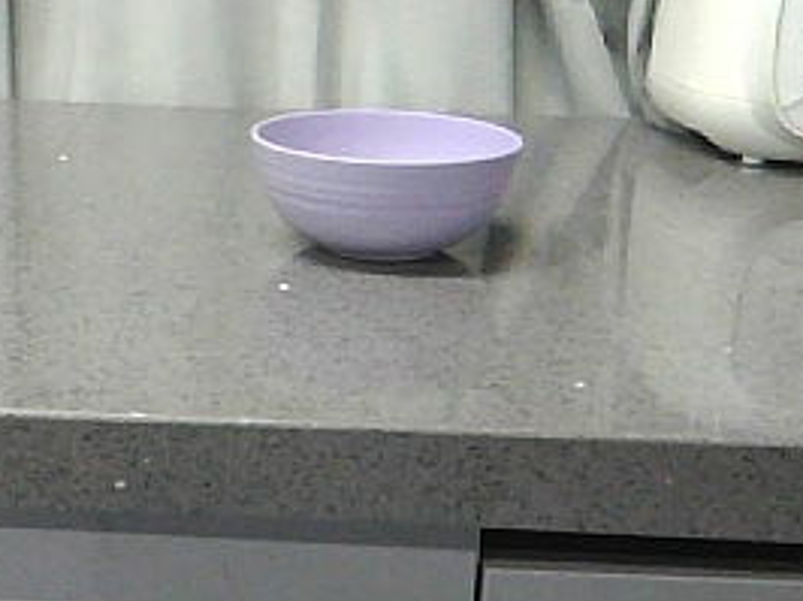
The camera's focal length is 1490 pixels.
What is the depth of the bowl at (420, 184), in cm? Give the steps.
True size ~ 11.7 cm
Edges: (264, 184), (508, 184)
Size in pixels = 508 - 264 = 244 px
Depth = focal length * true size / size in pixels = 1490 * 11.7 / 244 = 71.4 cm
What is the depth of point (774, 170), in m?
0.963
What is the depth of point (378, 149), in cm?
80.4
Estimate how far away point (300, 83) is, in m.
1.150
